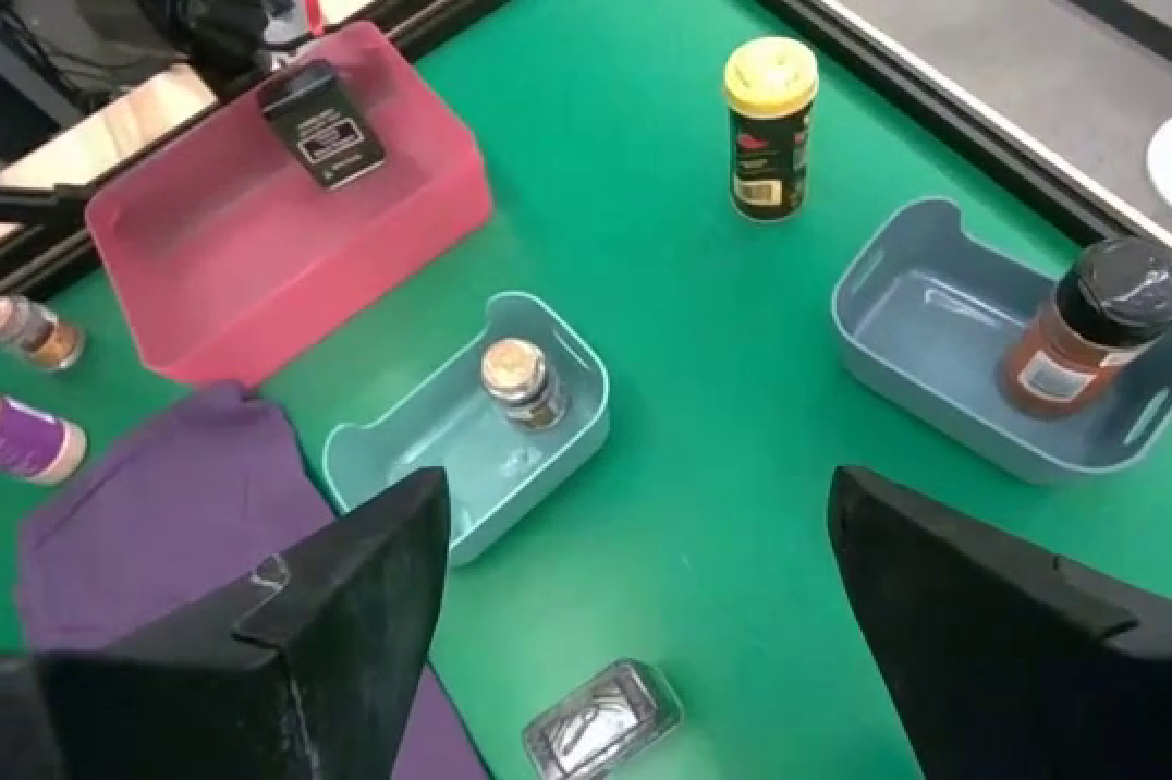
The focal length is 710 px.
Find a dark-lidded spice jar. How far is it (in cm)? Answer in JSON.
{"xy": [1122, 297], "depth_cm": 29.1}
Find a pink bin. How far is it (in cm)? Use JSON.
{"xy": [251, 256], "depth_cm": 54.9}
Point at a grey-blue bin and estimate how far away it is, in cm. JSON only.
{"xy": [937, 299], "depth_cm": 41.5}
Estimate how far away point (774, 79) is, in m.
0.374
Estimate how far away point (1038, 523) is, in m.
0.362
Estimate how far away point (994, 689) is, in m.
0.074
